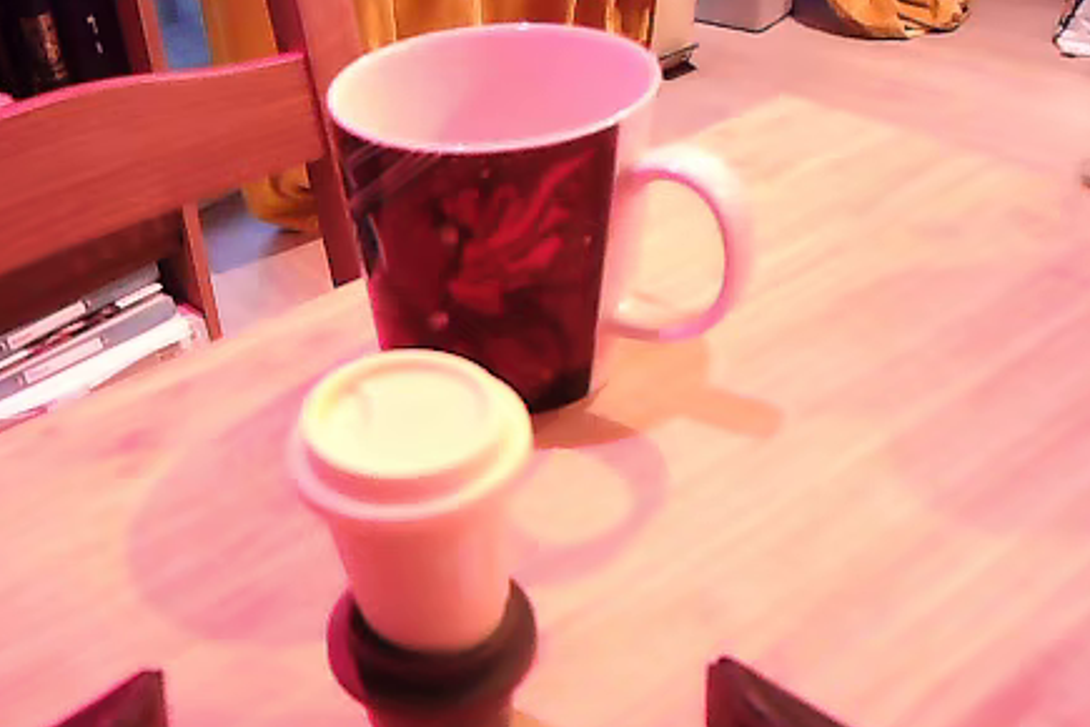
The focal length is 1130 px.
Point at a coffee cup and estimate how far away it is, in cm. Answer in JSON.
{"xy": [494, 206], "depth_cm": 25.9}
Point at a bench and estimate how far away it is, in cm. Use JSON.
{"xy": [930, 487], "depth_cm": 26.7}
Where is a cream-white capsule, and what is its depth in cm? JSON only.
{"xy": [414, 492], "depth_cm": 15.8}
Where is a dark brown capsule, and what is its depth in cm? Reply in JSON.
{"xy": [432, 703], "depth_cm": 18.2}
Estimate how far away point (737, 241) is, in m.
0.261
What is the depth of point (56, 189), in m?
0.469
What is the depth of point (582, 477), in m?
0.282
